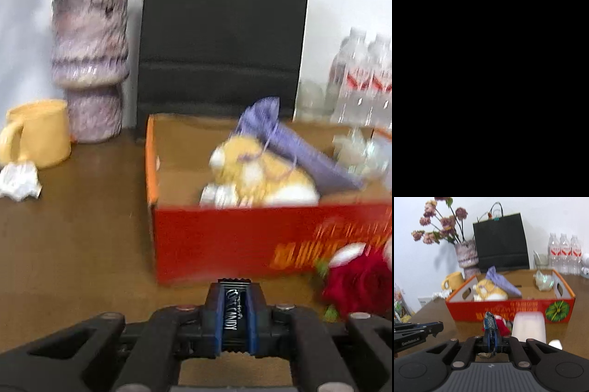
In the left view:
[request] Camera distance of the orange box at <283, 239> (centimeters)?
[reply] It's roughly 24.9 centimeters from the lens.
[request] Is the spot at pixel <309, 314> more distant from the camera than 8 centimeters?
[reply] yes
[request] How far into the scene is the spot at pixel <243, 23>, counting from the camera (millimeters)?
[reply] That's 485 millimeters.
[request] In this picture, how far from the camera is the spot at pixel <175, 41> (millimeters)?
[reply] The spot at pixel <175, 41> sits about 492 millimeters away.
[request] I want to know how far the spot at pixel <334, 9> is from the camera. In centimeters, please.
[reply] 57.3 centimeters or so.
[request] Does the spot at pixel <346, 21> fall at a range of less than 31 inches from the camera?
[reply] yes
